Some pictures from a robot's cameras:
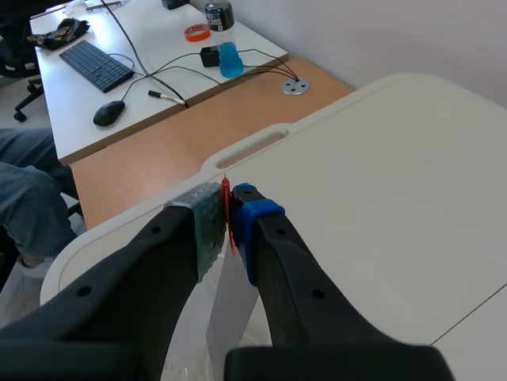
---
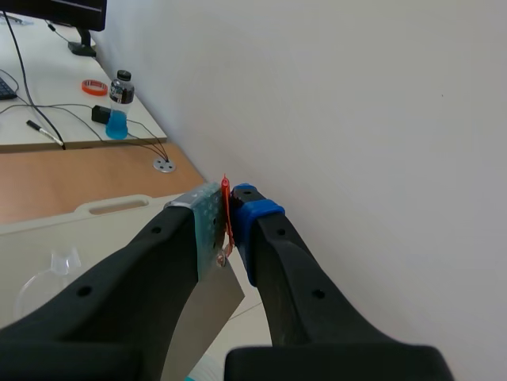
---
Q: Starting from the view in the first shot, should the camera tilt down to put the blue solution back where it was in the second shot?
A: no
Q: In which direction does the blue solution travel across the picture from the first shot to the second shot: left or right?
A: left
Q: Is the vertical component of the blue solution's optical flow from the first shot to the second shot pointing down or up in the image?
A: down
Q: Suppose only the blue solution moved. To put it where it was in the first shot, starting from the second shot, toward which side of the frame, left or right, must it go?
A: right
